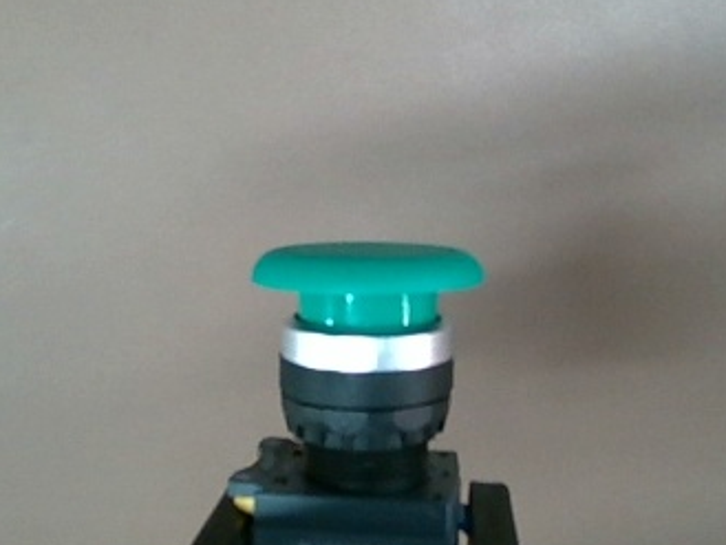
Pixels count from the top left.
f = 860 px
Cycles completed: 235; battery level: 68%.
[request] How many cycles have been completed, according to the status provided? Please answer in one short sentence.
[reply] A total of 235 cycles have been completed.
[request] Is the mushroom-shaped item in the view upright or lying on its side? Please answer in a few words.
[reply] Upright, cap on top
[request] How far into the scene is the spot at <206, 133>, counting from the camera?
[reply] I'd estimate 14.9 inches.
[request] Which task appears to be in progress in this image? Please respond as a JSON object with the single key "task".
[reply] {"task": "possibly holding or positioning a push button; the exact task is unclear"}
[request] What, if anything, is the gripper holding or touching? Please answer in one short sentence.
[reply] The gripper appears to be holding a push button by its dark base between two black fingers.
